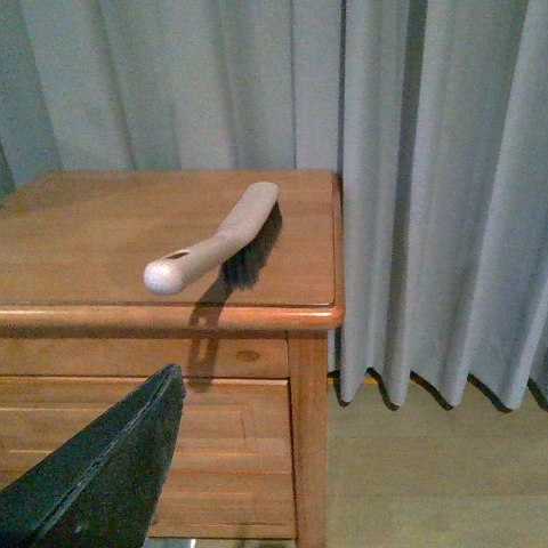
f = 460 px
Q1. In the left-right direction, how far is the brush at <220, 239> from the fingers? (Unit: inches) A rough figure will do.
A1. left: 4 inches

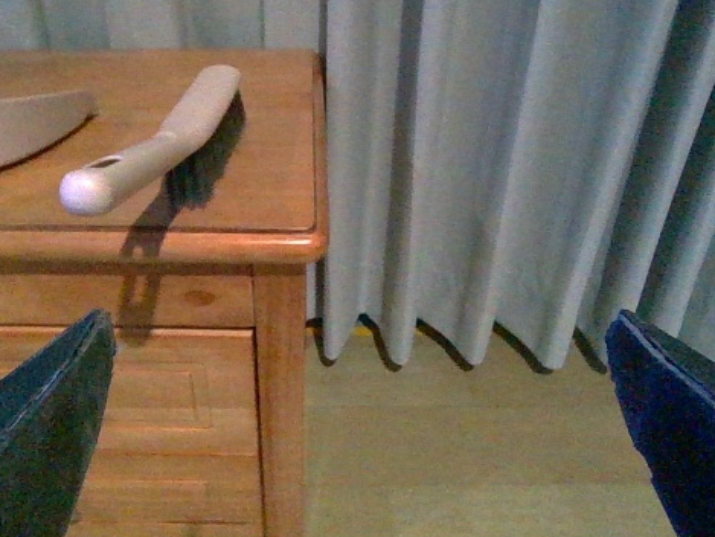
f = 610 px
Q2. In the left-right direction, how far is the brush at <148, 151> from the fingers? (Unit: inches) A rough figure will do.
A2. left: 4 inches

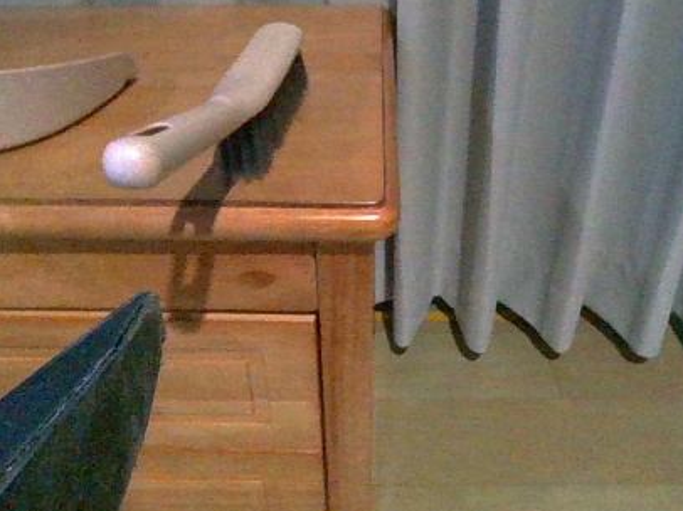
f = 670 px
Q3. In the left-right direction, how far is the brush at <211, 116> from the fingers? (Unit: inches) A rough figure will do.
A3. left: 4 inches

